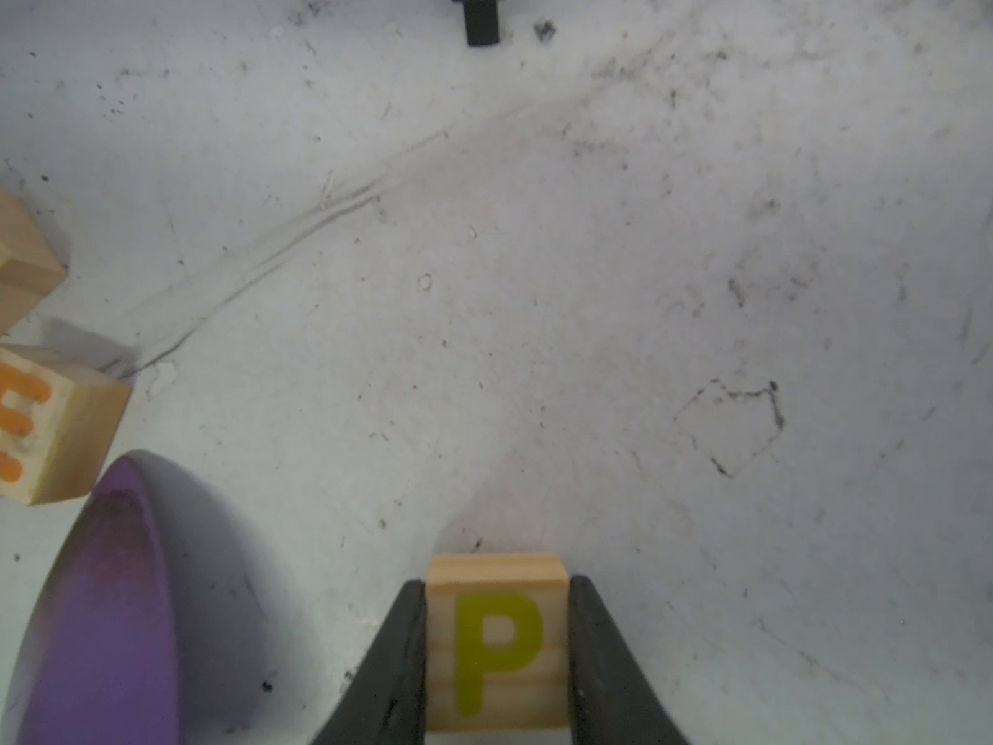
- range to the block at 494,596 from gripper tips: 0.01 m
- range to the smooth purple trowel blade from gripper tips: 0.08 m
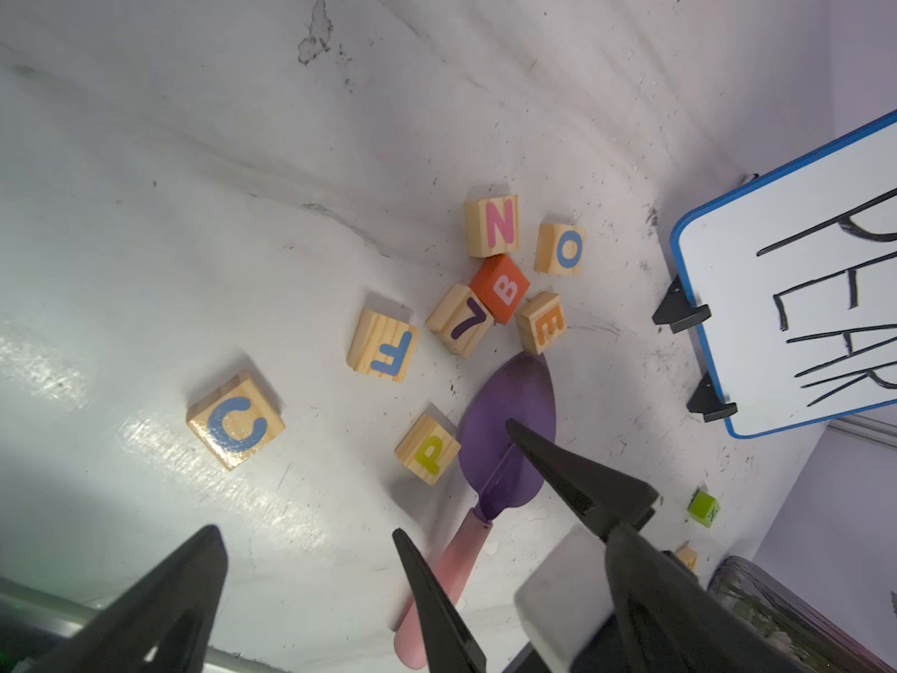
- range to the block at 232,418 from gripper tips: 0.11 m
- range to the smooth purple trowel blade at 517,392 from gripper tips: 0.17 m
